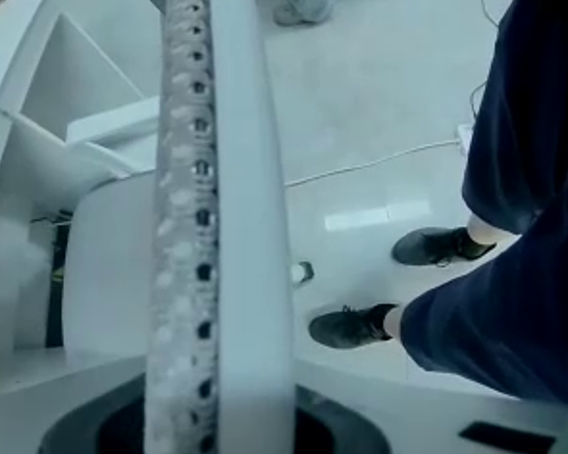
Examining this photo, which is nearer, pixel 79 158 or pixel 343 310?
pixel 79 158

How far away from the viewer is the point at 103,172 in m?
0.574

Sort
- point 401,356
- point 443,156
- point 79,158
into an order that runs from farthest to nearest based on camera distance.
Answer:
1. point 443,156
2. point 401,356
3. point 79,158

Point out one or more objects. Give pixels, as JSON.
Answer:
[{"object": "thin backrest", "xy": [203, 164]}]

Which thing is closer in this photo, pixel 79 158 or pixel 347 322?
pixel 79 158

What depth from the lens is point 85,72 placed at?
23.16 inches

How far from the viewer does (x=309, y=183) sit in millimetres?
906

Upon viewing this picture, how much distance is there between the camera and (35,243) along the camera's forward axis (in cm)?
76.2

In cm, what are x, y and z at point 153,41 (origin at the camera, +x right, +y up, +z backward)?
(-57.3, 89.1, -111.7)

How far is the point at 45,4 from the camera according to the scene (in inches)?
14.02

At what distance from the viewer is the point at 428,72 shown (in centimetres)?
94.8

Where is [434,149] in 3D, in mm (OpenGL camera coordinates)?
(472, 230, -887)

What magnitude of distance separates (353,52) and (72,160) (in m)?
1.008

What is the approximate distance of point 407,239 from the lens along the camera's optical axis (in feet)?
2.660

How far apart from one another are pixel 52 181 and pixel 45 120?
13.05 inches

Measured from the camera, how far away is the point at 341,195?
2.913 feet

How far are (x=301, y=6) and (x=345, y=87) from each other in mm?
381

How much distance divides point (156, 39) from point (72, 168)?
95.9 centimetres
